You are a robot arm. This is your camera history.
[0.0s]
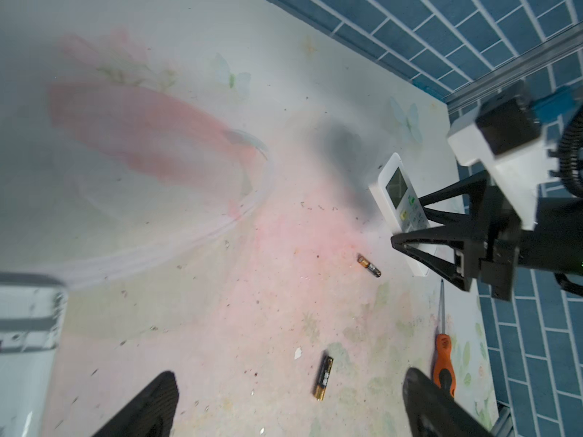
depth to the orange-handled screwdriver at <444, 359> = 40.3 centimeters
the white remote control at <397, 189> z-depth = 26.3 centimeters
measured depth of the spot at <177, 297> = 20.3 centimeters
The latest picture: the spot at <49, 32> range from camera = 19.1 centimeters
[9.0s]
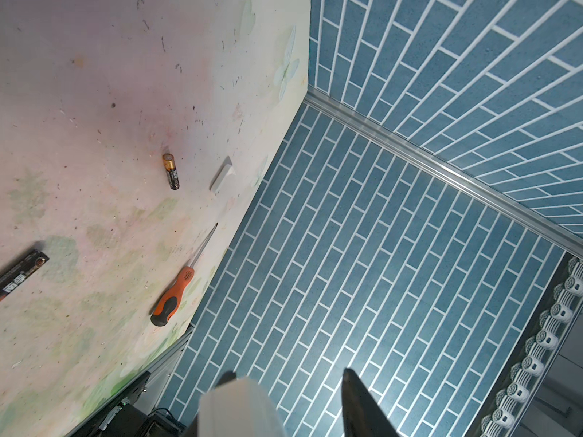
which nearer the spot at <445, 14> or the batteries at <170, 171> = the batteries at <170, 171>
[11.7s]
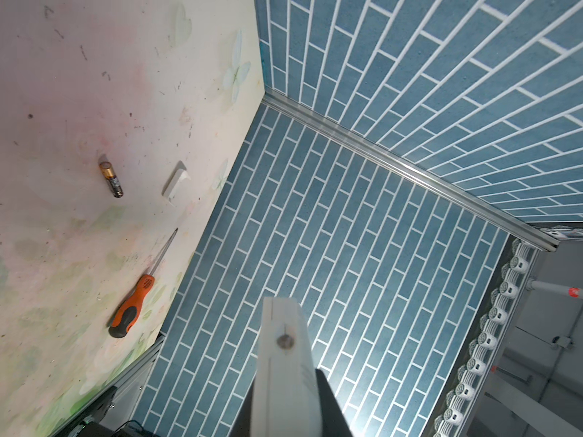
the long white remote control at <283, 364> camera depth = 6.9 centimeters
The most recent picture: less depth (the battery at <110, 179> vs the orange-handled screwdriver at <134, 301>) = the battery
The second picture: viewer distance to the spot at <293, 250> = 72.0 centimeters
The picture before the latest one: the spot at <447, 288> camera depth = 68.8 centimeters
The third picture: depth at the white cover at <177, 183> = 39.3 centimeters
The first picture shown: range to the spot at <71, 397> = 15.4 centimeters
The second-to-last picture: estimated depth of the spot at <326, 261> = 71.2 centimeters
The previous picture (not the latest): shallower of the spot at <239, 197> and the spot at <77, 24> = the spot at <77, 24>
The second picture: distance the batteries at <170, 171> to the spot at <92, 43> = 12.3 centimeters
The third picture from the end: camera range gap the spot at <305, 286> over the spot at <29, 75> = 10.6 centimeters
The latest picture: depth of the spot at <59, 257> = 24.1 centimeters
